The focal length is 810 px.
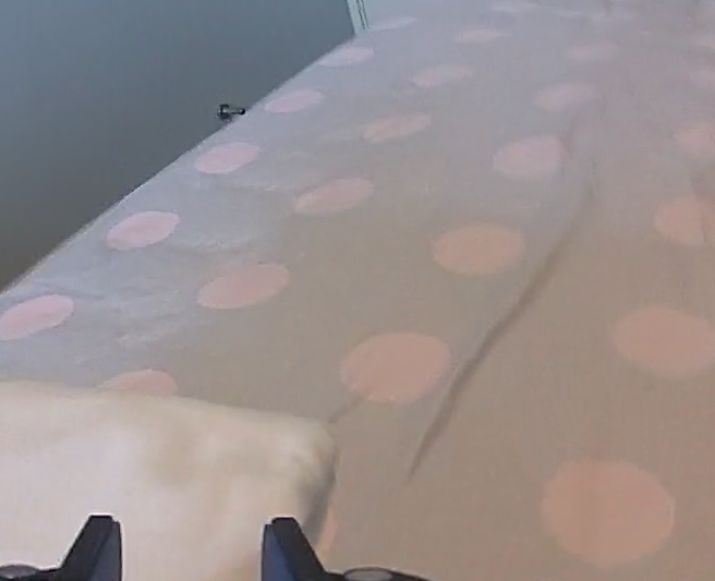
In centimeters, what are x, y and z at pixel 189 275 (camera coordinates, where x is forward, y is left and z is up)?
(67.7, 14.1, 1.3)

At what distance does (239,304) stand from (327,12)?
6.616ft

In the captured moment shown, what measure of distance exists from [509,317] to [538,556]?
202 millimetres

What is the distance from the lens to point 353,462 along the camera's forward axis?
0.47 meters

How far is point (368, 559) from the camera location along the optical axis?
1.327 ft

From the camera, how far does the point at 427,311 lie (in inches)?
22.67

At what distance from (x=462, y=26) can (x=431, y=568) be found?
89.5 cm

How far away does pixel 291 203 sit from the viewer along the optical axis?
755mm

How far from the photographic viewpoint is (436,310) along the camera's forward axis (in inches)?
22.76

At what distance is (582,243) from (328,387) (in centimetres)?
23.6

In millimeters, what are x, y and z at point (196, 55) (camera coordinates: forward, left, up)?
(1993, 392, 603)

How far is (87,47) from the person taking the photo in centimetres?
169.5

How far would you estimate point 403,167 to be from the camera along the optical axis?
2.532 feet

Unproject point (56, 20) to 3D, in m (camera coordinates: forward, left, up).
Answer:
(1.610, 0.627, 0.596)

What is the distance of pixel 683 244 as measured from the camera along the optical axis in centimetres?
59.6

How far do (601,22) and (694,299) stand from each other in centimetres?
64.2

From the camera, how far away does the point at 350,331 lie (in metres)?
0.57
